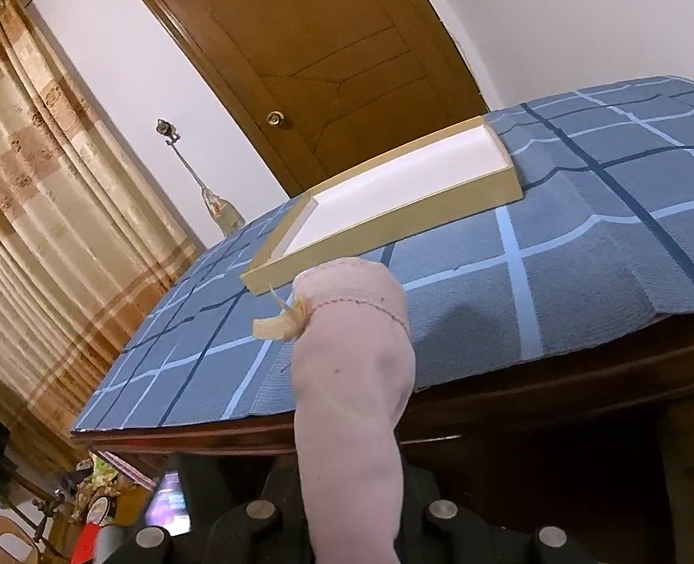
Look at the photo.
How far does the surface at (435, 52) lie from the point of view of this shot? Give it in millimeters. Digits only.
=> 1233
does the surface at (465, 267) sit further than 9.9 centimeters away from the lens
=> Yes.
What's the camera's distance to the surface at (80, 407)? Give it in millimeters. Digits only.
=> 1660
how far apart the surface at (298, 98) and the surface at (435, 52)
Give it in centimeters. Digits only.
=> 58.1
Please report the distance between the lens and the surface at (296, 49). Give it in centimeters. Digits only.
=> 120.0
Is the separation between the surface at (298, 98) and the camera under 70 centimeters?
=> No.
